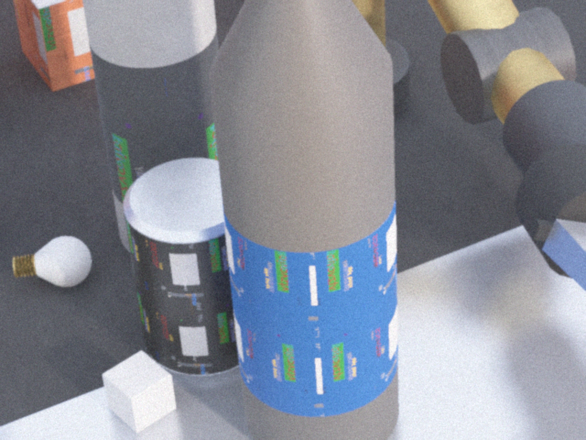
How far is it from the block @ [139, 390] over to the bulb @ [57, 262] in centimeters? -> ~13.1 centimetres
Estimate the distance between the camera and the bulb @ [57, 262]. [centimeters] -> 99.9 centimetres, roughly.
What's the 3D distance the can @ [182, 267] to the surface at [479, 424] in centimeters? -> Just about 18.8 centimetres.
From the camera, how far is the surface at [455, 100] in centimeters? -> Estimated at 103.2 centimetres.
distance from camera to the can @ [182, 267] in centimeters? -> The depth is 89.2 centimetres.
Where along the depth axis is the block @ [139, 390], counting from the camera in centimeters? -> Maybe 90.5 centimetres.
What's the camera depth reading for the surface at [551, 93] in centimeters? -> The surface at [551, 93] sits about 93.5 centimetres away.
How far is the surface at [455, 100] from the surface at [322, 269] in centimeters? -> It comes to 26.8 centimetres.
